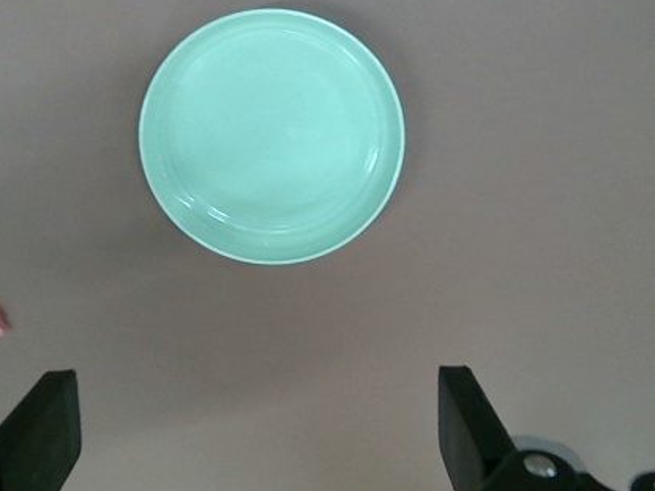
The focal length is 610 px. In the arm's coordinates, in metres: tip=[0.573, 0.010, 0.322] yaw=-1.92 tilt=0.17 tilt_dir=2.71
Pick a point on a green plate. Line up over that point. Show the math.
Green plate: at (272, 119)
Where the gripper would land: (285, 118)
Error right in the picture ≈ -0.011 m
Error up in the picture ≈ 0.000 m
Picture right, in the arm's axes = (cos(yaw), sin(yaw)) = (cos(-1.92), sin(-1.92)) = (-0.342, -0.940)
Picture up, in the arm's axes = (-sin(yaw), cos(yaw)) = (0.940, -0.342)
Move = error right × picture right + error up × picture up = -0.011 × (-0.342, -0.940) + 0.000 × (0.940, -0.342) = (0.004, 0.010) m
New position = tip + move = (0.573, 0.010) + (0.004, 0.010) = (0.577, 0.020) m
Distance to move = √(0.004² + 0.010²) = 0.011 m
Lined up to begin with (within 0.02 m)? 0.011 < 0.02, so yes
